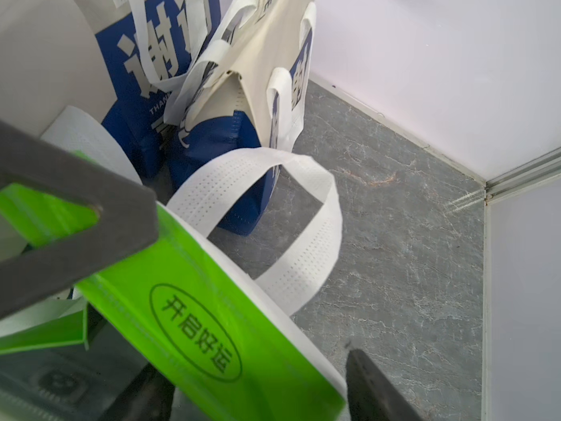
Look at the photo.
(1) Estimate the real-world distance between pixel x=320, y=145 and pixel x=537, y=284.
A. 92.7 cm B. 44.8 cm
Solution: B. 44.8 cm
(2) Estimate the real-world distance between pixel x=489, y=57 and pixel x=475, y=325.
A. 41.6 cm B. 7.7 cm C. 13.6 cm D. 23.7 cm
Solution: A. 41.6 cm
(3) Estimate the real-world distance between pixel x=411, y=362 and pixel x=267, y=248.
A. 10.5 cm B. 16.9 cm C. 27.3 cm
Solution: C. 27.3 cm
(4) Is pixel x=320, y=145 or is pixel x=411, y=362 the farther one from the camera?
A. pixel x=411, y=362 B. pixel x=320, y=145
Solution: B. pixel x=320, y=145
